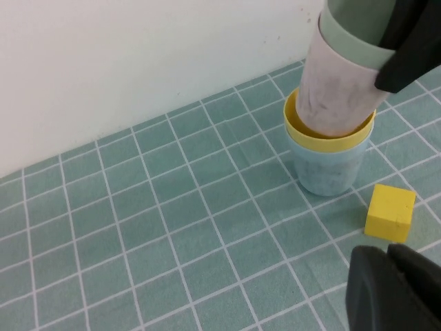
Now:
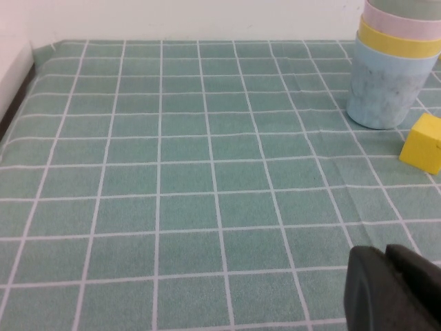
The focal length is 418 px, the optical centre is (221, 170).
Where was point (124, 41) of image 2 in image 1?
[59, 157]
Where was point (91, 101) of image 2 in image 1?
[52, 261]
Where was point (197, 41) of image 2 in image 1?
[131, 129]
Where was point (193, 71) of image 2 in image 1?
[139, 176]
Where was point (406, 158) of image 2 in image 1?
[372, 233]
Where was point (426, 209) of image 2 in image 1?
hidden
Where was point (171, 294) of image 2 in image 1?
out of view
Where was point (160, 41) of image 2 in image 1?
[94, 143]
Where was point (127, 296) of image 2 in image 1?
out of view
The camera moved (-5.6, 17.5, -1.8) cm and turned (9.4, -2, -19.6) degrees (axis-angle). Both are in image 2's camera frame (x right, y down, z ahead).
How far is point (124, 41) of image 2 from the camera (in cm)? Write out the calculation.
Match in image 1: (59, 157)
Lens distortion: small
Without the rotation = (59, 157) rotated by (-9.4, 2, 19.6) degrees = (78, 174)
Parallax in y = 174 - 41 = 133 px
Pixels from centre = 174 - 170 = 4 px
Depth = (focal length * move down - pixels from centre * move ahead) / parallax = (418 * 17.5 - 4 * (-1.8)) / 133 = (7315 - (-7.2)) / 133 = 7322.2 / 133 = 55.1 cm
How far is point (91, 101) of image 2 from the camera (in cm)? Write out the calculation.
Match in image 1: (52, 261)
Lens distortion: small
Without the rotation = (52, 261) rotated by (-9.4, 2, 19.6) degrees = (30, 270)
Parallax in y = 270 - 101 = 169 px
Pixels from centre = 270 - 170 = 100 px
Depth = (focal length * move down - pixels from centre * move ahead) / parallax = (418 * 17.5 - 100 * (-1.8)) / 169 = (7315 - (-180)) / 169 = 7495 / 169 = 44.3 cm
